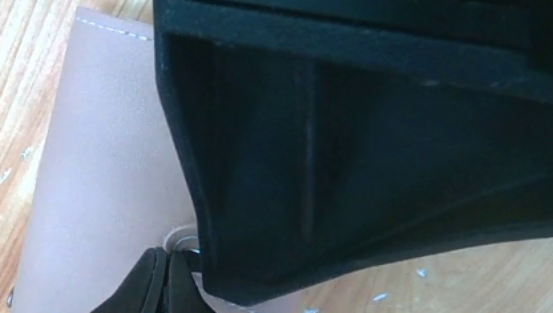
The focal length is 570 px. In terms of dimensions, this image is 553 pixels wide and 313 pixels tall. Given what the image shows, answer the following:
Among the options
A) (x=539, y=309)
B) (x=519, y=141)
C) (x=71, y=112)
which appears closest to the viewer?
(x=519, y=141)

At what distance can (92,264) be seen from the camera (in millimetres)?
167

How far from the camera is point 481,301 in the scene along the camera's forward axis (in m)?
0.178

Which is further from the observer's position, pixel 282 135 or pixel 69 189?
pixel 69 189

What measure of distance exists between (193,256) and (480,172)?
80 mm

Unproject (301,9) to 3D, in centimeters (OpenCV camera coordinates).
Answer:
(0.3, -1.8, 7.3)

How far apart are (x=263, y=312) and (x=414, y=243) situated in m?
0.087

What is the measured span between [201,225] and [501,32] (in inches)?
2.90

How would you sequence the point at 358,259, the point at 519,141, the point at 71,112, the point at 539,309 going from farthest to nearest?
the point at 539,309 → the point at 71,112 → the point at 358,259 → the point at 519,141

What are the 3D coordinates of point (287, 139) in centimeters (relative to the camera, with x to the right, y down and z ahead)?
(0.2, -0.3, 10.1)

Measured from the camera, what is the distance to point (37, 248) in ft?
0.551

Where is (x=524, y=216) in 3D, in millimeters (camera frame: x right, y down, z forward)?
(35, 9, 87)

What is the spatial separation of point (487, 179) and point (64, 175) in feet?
0.386

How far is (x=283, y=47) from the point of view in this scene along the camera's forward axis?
0.076 m

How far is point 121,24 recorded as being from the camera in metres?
0.155

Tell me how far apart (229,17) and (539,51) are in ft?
0.118

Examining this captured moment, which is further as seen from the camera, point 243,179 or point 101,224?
point 101,224

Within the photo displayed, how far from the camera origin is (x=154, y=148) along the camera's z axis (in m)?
0.159

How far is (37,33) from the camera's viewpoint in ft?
0.515

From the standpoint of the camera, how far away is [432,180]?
9.7 centimetres

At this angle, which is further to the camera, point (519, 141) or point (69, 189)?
point (69, 189)

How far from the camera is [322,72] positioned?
3.52 inches

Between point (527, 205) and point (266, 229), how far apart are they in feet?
0.163
